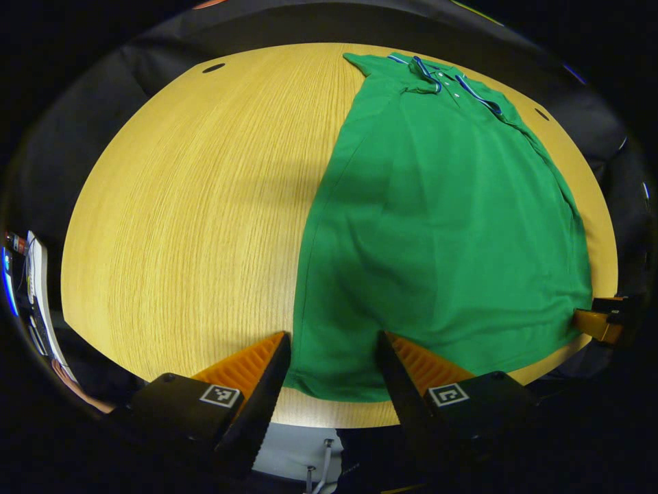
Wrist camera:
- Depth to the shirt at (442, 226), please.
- That's 16.1 cm.
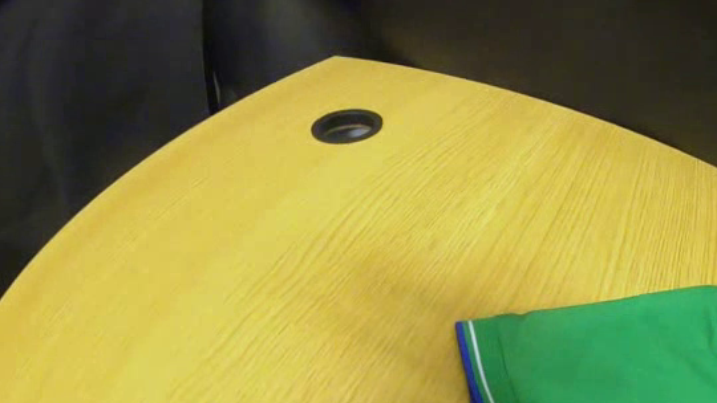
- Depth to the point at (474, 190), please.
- That's 24.8 cm.
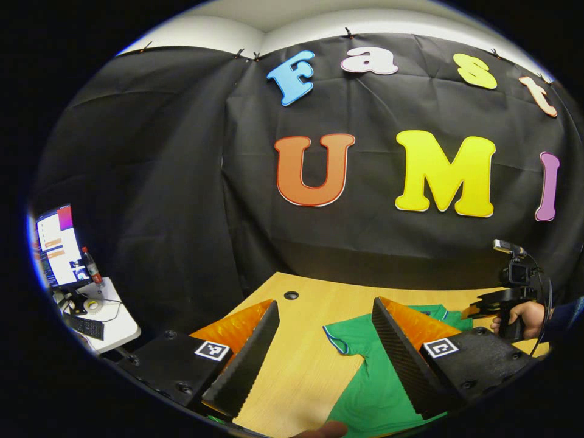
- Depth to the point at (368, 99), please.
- That's 50.1 cm.
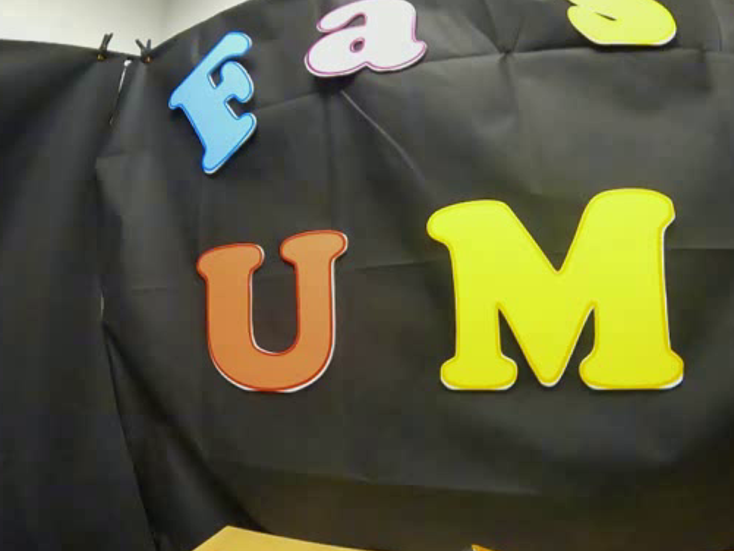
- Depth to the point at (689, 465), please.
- That's 47.2 cm.
